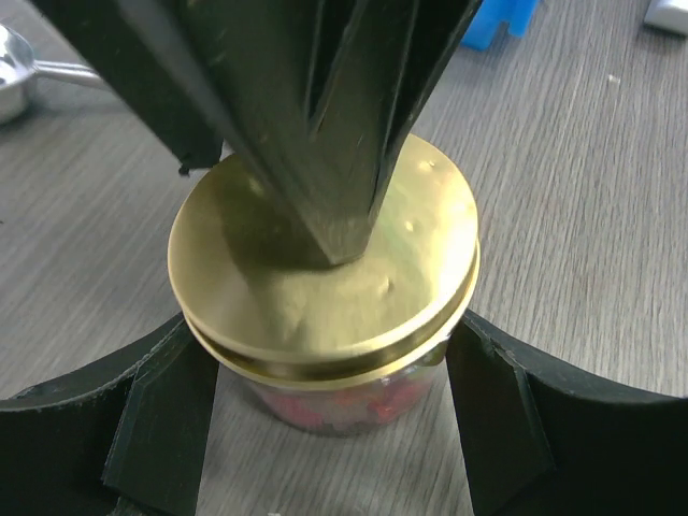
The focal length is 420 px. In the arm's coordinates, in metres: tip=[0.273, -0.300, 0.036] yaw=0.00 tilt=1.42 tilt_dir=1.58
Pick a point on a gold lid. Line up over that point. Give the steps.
Gold lid: pixel (323, 274)
Going straight down, the gripper lands at: (337, 336)
Error right in the image ≈ -0.001 m
Error up in the image ≈ -0.013 m (measured in the arm's xy plane; from this camera angle, the point appears above the landing spot)
Image right, in the arm's axes = (cos(yaw), sin(yaw)) = (cos(0.00), sin(0.00)) = (1.000, 0.000)
Image up, in the arm's axes = (-sin(yaw), cos(yaw)) = (0.000, 1.000)
Move = error right · image right + error up · image up = -0.001 · (1.000, 0.000) + (-0.013) · (0.000, 1.000) = (-0.001, -0.013) m
Goal = tip + move = (0.273, -0.300) + (-0.001, -0.013) = (0.272, -0.313) m
Distance to move = √((-0.001)² + (-0.013)²) = 0.013 m
Lined up to begin with (within 0.02 m)? 0.013 < 0.02, so yes
